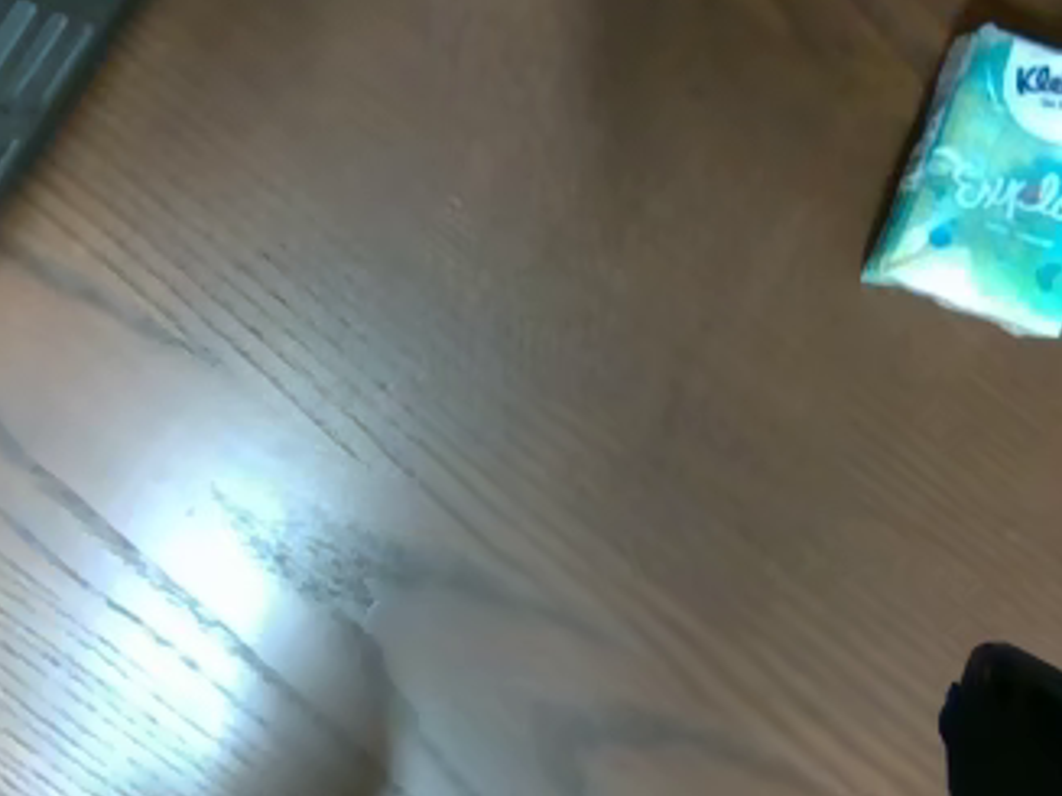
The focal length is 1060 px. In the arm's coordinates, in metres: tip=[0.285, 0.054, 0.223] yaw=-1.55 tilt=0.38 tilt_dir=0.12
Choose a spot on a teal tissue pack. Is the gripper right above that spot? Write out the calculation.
Teal tissue pack: at (1044, 118)
Going straight down, the gripper lands at: (453, 385)
Error right in the image ≈ 0.158 m
Error up in the image ≈ 0.080 m
Image right, in the arm's axes = (cos(yaw), sin(yaw)) = (cos(-1.55), sin(-1.55)) = (0.021, -1.000)
Image up, in the arm's axes = (-sin(yaw), cos(yaw)) = (1.000, 0.021)
Move = error right × image right + error up × image up = 0.158 × (0.021, -1.000) + 0.080 × (1.000, 0.021) = (0.083, -0.156) m
Goal = tip + move = (0.285, 0.054) + (0.083, -0.156) = (0.368, -0.102) m
Length of the move = √(0.083² + (-0.156)²) = 0.177 m
Lined up (within 0.02 m)? 0.177 ≥ 0.02, so no
